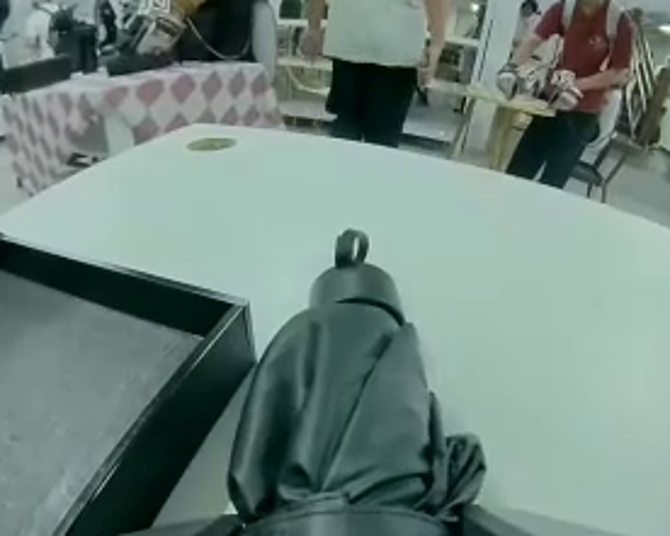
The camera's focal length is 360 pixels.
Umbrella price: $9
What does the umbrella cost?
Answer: $9
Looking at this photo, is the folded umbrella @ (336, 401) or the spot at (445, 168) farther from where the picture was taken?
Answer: The spot at (445, 168).
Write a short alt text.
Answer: A dark folded item lies on a white table next to a black tray, with people in the background.
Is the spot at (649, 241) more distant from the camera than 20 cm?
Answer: Yes.
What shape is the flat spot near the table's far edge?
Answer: Oval
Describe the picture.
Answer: A folded black umbrella sits on a white table beside a black-edged tray, with people standing behind and a checkered cloth on another table.
